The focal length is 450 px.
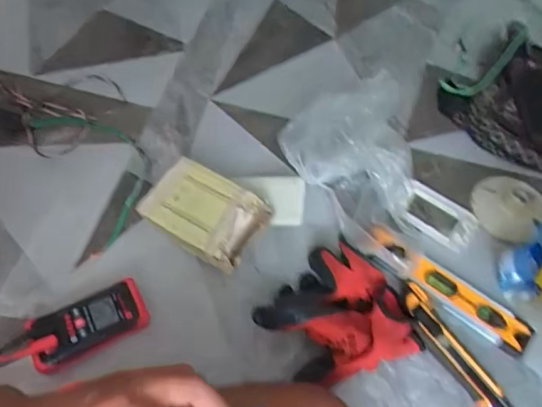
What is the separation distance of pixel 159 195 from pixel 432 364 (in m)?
0.37

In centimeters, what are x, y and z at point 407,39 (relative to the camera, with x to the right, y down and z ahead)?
(29.0, -34.9, 95.7)

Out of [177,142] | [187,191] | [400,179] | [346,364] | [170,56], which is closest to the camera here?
[346,364]

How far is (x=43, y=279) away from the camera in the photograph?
0.55 m

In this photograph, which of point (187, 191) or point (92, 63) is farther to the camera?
point (92, 63)

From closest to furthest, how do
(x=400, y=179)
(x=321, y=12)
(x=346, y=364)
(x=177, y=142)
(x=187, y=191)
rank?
(x=346, y=364) < (x=187, y=191) < (x=400, y=179) < (x=177, y=142) < (x=321, y=12)

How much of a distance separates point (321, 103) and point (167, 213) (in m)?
0.23

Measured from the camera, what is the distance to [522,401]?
0.48 metres

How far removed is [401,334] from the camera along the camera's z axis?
0.47 metres

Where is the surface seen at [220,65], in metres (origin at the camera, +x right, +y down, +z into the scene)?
(-0.094, -0.256, 0.836)

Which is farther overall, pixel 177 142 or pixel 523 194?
pixel 177 142

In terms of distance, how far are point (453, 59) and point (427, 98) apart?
0.12m

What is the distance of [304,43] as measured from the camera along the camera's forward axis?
0.86 m

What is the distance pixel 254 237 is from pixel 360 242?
0.427 ft

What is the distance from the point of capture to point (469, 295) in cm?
52.8

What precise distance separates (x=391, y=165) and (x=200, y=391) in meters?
0.40

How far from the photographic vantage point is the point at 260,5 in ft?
3.35

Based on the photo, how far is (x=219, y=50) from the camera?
80.0cm

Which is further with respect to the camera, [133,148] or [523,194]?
[133,148]

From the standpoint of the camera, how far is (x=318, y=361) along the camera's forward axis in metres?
0.48

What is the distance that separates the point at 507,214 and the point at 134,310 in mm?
496

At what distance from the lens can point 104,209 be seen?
0.61 metres

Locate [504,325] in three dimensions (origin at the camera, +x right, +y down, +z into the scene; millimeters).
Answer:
(267, 139, 512)
